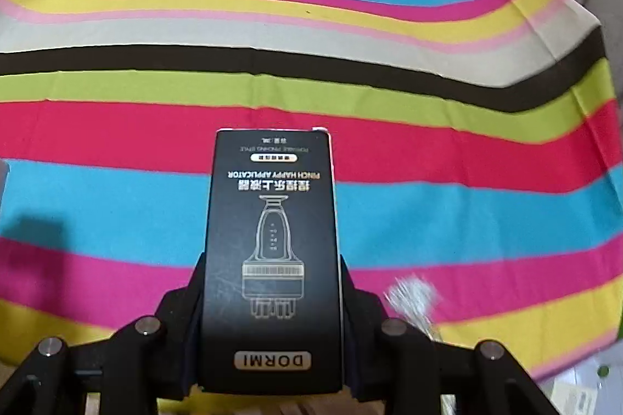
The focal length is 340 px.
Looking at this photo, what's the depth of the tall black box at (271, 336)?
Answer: That's 8.2 centimeters.
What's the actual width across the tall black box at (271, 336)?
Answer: I'd estimate 3.7 centimeters.
